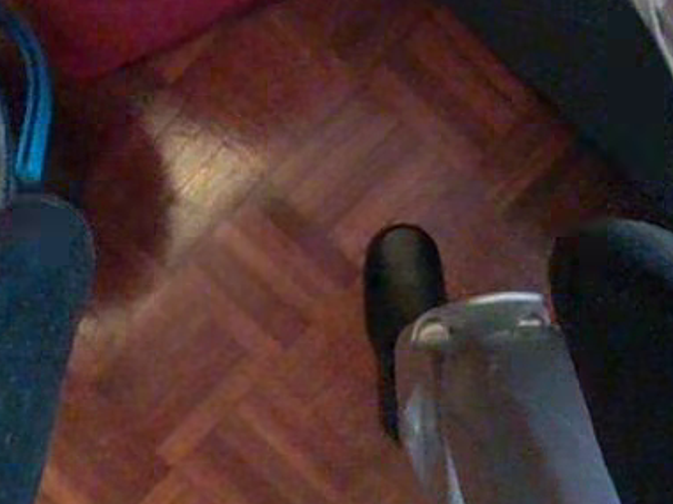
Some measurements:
**Question:** Is the surface at [436, 110] or is the surface at [610, 306] the farther one from the camera? Answer in a sentence.
**Answer:** Given the surface at [436, 110] and the surface at [610, 306], the farther one from the lens is the surface at [436, 110].

**Question:** Measure how far the surface at [436, 110] and the surface at [179, 149] are from each other. Answer in a sentence.
**Answer:** The Euclidean distance from the surface at [436, 110] to the surface at [179, 149] measures 23.2 centimetres.

**Question:** What's the straight distance from the surface at [201, 183] over to the surface at [650, 409]? Answer in a sentence.
**Answer:** The distance of the surface at [201, 183] from the surface at [650, 409] is about 57.9 centimetres.

**Question:** How far off is the surface at [643, 434] from the surface at [610, 306]? Answer in a sentence.
**Answer:** Going straight from the surface at [610, 306] to the surface at [643, 434] covers 1.5 centimetres.

